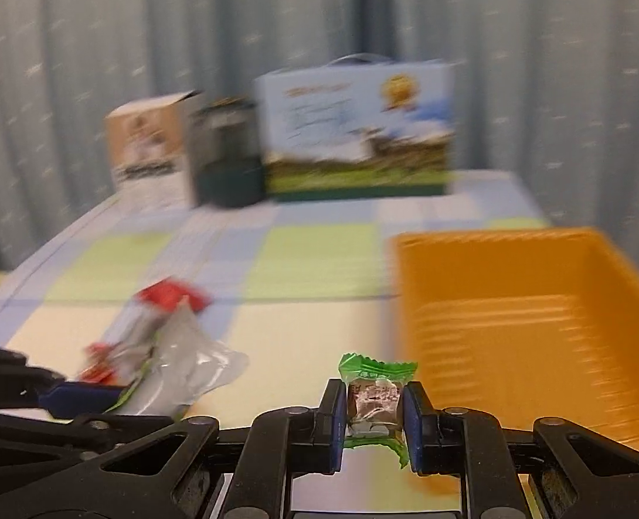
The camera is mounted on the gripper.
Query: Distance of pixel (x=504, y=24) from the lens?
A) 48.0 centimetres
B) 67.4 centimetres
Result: B
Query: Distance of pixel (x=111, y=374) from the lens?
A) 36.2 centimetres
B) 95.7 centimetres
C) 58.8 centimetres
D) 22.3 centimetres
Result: A
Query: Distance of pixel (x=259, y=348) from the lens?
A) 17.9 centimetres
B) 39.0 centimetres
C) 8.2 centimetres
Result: B
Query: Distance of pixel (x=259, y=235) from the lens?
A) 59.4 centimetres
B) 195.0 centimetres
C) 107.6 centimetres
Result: A
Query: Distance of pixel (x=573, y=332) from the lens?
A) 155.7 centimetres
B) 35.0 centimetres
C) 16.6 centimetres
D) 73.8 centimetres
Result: B
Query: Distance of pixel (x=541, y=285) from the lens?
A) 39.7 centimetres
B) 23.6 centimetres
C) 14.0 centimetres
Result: A
